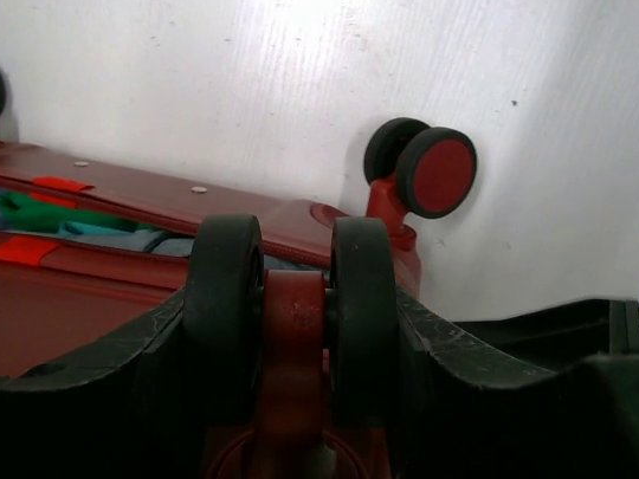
If I'm looking through this camera, how far away is the twin wheel near (226, 296) in centimeters? No need to be exact. Say it as you would aloud.
=> eleven centimetres
How much farther from the camera is point (507, 95) than point (255, 290) in centimeters? No need to be exact. Say it as you would aloud.
=> eighteen centimetres
Could you estimate how far point (162, 337) is from the camera in centimeters? No need to be exact. Say it as you would aloud.
=> nine centimetres
